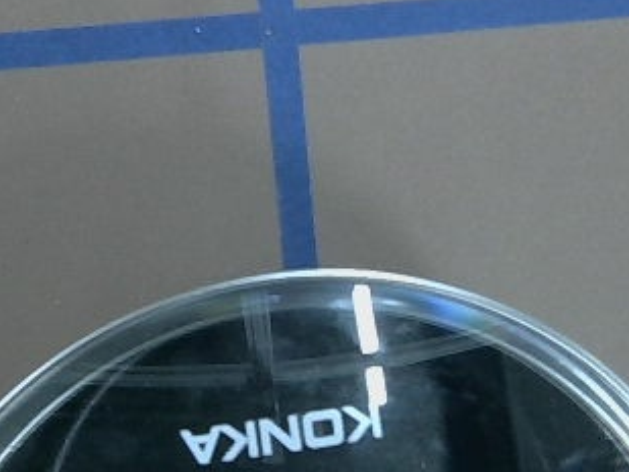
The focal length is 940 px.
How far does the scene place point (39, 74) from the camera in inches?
10.37

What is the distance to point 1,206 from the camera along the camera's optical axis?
263 mm

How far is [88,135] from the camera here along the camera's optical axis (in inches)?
10.43

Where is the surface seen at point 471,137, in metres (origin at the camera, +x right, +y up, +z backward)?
(0.045, 0.028, -0.276)

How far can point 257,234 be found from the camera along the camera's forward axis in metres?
0.270

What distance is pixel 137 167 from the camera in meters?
0.266

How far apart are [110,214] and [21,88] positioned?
0.043 meters

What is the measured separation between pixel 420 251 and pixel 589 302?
5.3 centimetres

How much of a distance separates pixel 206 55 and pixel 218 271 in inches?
2.40

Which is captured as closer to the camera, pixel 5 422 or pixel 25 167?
pixel 5 422

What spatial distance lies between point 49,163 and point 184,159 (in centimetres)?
3.7

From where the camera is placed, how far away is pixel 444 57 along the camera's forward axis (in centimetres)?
27.4

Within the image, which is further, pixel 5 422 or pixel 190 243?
pixel 190 243

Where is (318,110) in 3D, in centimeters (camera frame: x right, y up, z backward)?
(0.1, 3.6, -27.1)

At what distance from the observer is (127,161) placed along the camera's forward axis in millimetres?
266

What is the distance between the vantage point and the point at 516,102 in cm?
27.7

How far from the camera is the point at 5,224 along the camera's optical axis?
0.863 feet

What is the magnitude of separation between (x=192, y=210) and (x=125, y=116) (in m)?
0.032

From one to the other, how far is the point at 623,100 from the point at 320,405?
0.424ft

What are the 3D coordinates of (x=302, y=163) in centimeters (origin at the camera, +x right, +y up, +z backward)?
(-0.4, 2.1, -27.1)
